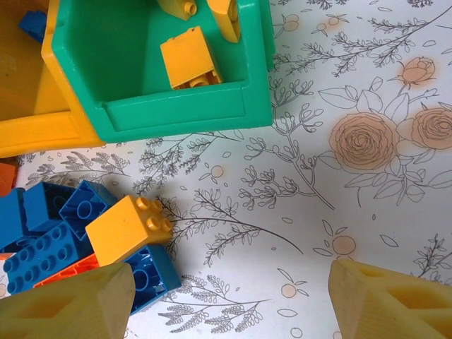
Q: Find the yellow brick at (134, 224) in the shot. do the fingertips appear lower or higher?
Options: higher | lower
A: lower
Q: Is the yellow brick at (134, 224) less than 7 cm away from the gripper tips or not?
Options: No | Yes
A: No
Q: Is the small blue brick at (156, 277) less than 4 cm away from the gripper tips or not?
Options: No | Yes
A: No
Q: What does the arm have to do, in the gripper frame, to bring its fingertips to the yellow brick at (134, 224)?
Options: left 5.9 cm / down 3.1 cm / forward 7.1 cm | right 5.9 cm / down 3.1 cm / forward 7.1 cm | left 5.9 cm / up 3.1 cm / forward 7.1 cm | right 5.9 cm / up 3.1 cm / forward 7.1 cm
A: left 5.9 cm / down 3.1 cm / forward 7.1 cm
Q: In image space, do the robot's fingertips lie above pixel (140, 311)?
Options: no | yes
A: yes
